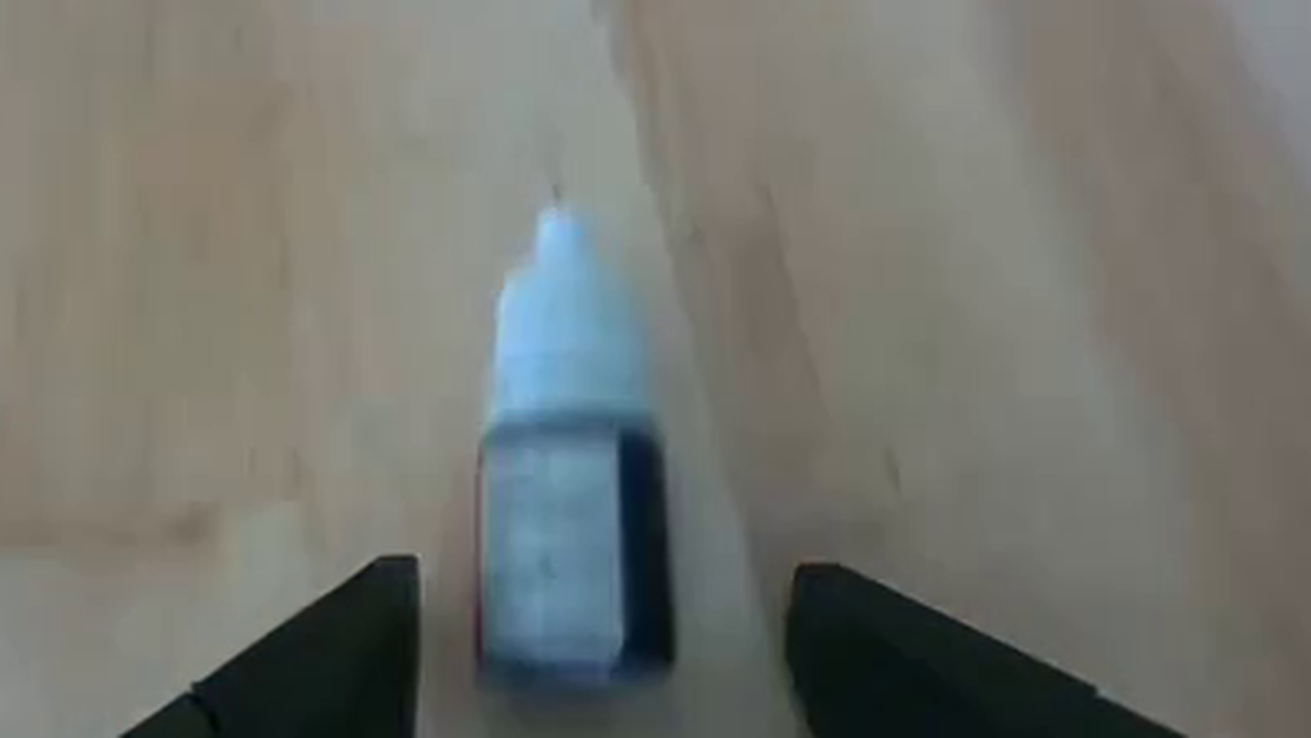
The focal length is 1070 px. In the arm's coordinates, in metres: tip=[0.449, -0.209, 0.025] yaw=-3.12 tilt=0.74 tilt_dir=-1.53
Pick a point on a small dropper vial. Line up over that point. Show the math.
Small dropper vial: at (571, 489)
Where the gripper would land: (612, 604)
Error right in the picture ≈ -0.004 m
Error up in the picture ≈ 0.008 m
Picture right, in the arm's axes = (cos(yaw), sin(yaw)) = (cos(-3.12), sin(-3.12)) = (-1.000, -0.022)
Picture up, in the arm's axes = (-sin(yaw), cos(yaw)) = (0.022, -1.000)
Move = error right · picture right + error up · picture up = -0.004 · (-1.000, -0.022) + 0.008 · (0.022, -1.000) = (0.004, -0.008) m
New position = tip + move = (0.449, -0.209) + (0.004, -0.008) = (0.453, -0.217) m
Distance to move = √(0.004² + (-0.008)²) = 0.009 m
Lined up to begin with (within 0.02 m)? 0.009 < 0.02, so yes
